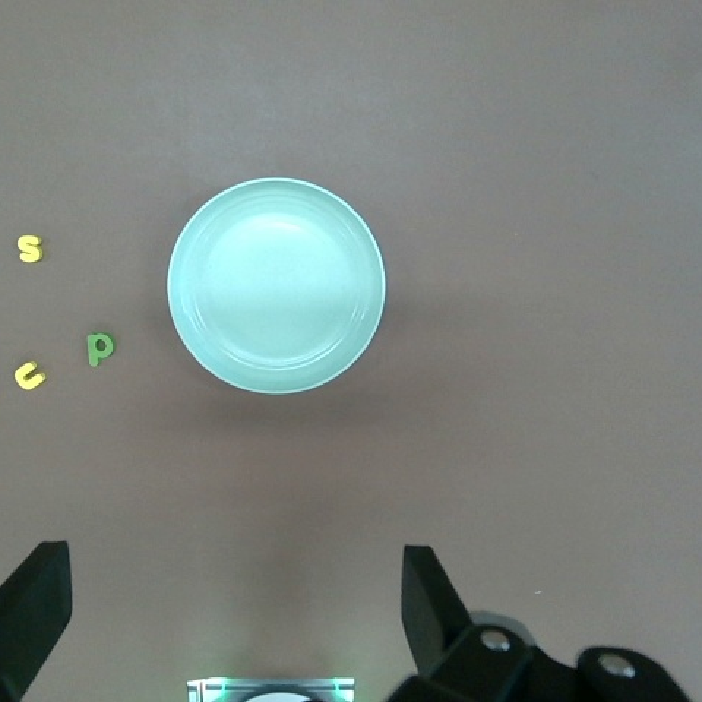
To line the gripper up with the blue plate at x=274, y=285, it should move 0.9 centimetres right and 8.0 centimetres up.
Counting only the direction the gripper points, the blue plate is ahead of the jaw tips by 38.6 centimetres.
